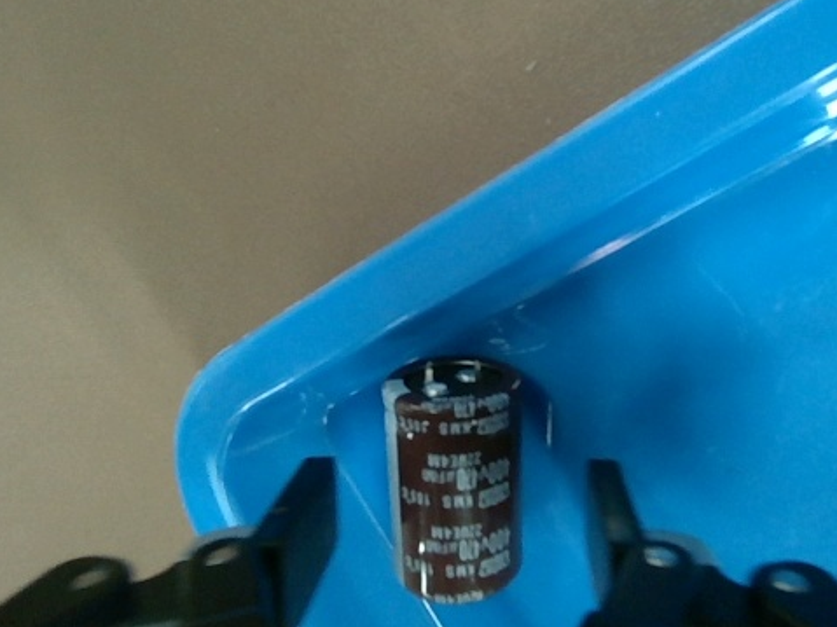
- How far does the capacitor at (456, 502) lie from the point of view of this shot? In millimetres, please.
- 139 millimetres
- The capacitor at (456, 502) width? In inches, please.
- 1.1 inches
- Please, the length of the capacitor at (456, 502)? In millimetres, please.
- 52 millimetres
